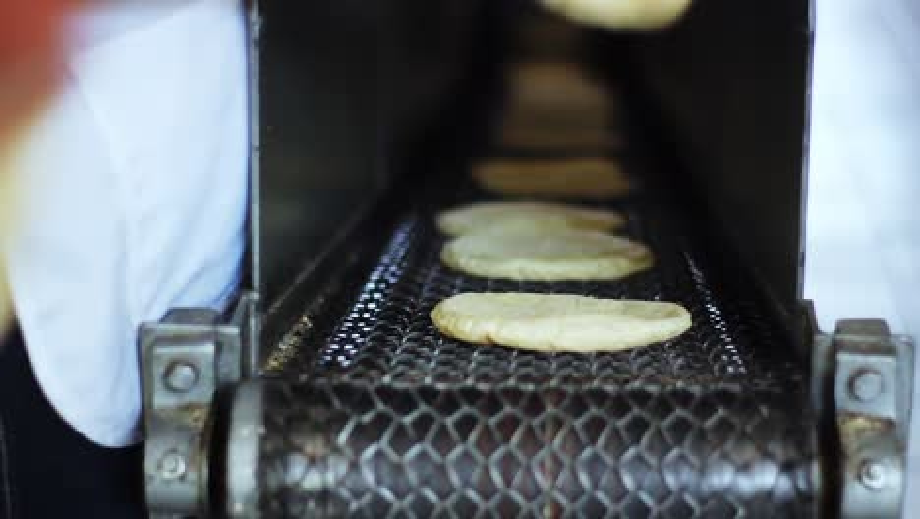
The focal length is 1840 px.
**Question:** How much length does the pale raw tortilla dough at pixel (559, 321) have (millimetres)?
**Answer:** 145

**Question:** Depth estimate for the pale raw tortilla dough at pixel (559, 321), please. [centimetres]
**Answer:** 103.1

